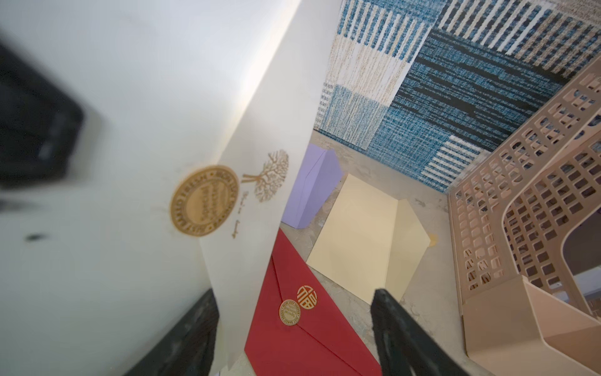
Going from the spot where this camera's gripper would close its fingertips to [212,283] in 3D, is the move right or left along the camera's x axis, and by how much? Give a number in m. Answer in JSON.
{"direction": "left", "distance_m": 0.036}

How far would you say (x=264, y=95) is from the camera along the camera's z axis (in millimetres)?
80

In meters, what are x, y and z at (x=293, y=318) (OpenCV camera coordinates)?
(-0.004, 0.141, 0.243)

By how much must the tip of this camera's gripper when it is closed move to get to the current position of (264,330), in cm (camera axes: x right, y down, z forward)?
(-3.5, 9.5, 13.3)

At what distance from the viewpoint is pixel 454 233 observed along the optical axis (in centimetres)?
40.1

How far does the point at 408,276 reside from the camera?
317 millimetres

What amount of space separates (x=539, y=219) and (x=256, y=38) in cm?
51.3

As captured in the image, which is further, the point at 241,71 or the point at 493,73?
the point at 493,73

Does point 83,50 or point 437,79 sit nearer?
point 83,50

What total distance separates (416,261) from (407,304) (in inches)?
2.37

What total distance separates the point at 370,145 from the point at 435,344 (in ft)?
1.681

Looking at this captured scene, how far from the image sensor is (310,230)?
0.331 metres

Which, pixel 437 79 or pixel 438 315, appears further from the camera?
pixel 437 79

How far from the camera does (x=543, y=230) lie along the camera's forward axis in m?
0.332

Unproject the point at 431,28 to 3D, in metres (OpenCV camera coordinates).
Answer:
(0.243, -0.265, 0.379)

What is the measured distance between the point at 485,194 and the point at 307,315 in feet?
1.213

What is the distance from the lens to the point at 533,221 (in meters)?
0.354

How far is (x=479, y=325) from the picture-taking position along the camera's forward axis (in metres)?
0.265

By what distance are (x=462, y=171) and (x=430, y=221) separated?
167 mm

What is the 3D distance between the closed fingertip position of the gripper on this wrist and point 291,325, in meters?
0.171

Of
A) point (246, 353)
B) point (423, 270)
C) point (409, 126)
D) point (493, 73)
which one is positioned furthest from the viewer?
point (409, 126)

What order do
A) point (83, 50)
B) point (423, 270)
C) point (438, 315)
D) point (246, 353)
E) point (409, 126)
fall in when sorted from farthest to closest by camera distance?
1. point (409, 126)
2. point (423, 270)
3. point (438, 315)
4. point (246, 353)
5. point (83, 50)

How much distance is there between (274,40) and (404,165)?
1.750ft

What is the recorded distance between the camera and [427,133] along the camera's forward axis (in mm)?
473

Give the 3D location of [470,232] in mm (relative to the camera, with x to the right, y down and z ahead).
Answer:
(297, 74, 361)

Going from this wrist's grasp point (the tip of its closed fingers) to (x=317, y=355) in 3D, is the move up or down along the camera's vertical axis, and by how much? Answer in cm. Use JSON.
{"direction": "down", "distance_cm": 11.8}

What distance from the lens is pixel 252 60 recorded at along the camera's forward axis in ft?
0.235
